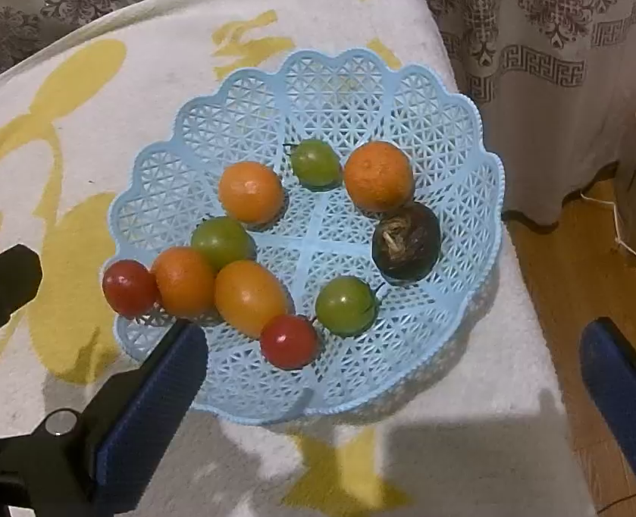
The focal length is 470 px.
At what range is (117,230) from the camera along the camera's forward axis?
252mm

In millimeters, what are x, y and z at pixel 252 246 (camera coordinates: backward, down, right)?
(-264, -6, -38)

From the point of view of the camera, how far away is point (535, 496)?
6.89 inches

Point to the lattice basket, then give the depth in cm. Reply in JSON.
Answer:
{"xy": [432, 107], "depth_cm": 24.0}

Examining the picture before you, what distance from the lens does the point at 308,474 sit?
0.695ft

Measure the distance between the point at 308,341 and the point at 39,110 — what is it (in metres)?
0.46

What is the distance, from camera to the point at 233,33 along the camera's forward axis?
37.6 centimetres

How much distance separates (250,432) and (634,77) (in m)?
0.85

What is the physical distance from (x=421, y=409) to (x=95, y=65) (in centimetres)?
49.5

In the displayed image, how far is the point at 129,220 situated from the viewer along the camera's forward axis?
0.26 m

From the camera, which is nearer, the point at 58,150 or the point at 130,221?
the point at 130,221

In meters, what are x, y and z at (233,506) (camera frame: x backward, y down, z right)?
(-0.215, 0.129, -0.047)

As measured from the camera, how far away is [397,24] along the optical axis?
0.33 meters

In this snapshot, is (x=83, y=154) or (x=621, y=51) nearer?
(x=83, y=154)

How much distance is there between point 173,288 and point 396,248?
11.2cm

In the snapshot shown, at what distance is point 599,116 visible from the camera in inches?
29.08

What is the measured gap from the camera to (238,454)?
22.7cm

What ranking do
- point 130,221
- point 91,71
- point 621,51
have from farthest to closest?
point 621,51 → point 91,71 → point 130,221
